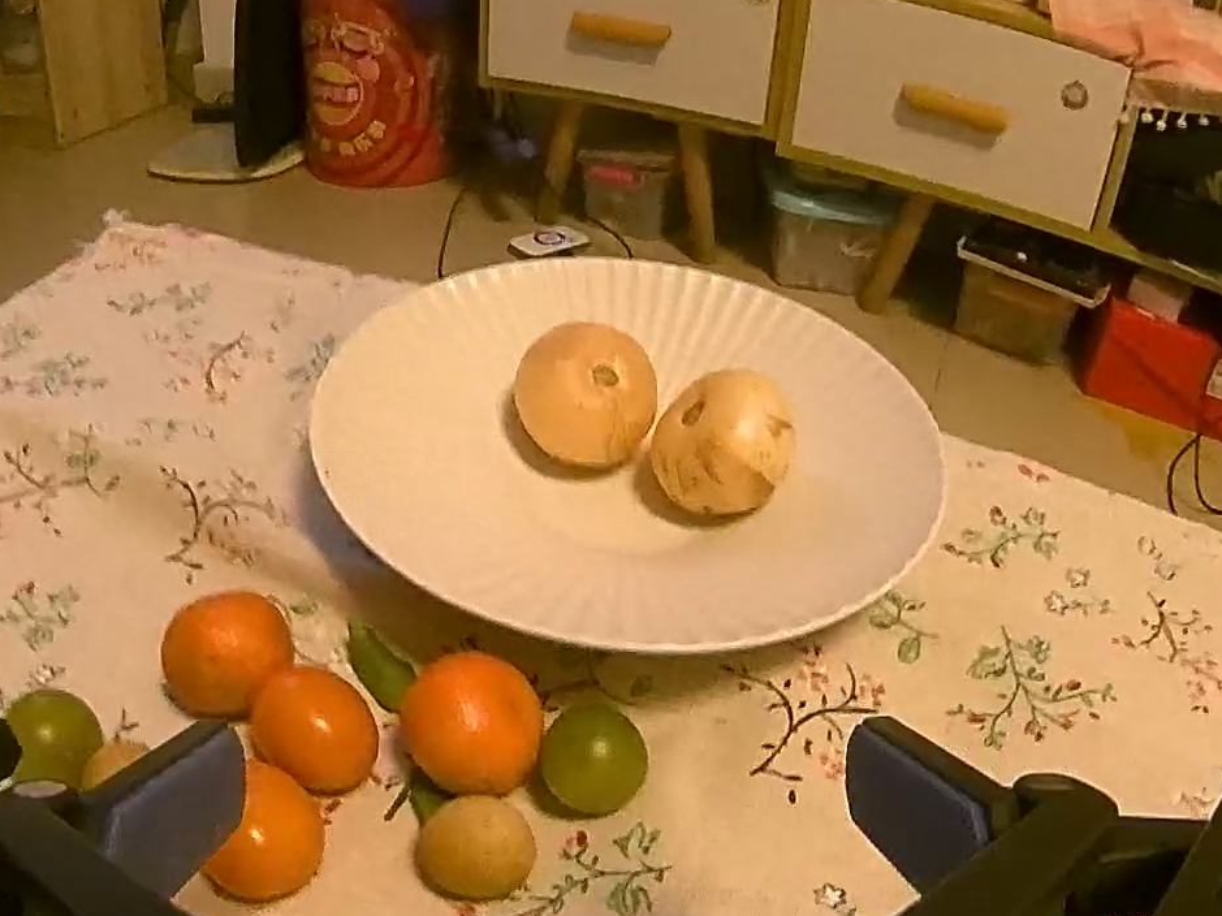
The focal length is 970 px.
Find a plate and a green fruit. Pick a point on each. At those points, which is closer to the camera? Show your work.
Plate: at (419, 446), depth: about 32.5 cm
Green fruit: at (592, 757), depth: about 23.5 cm
Comparison: 23.5 < 32.5
Answer: green fruit
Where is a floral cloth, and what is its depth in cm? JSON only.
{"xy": [108, 440], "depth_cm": 33.2}
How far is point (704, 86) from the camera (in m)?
1.04
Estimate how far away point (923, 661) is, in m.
0.28
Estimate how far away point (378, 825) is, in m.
0.24
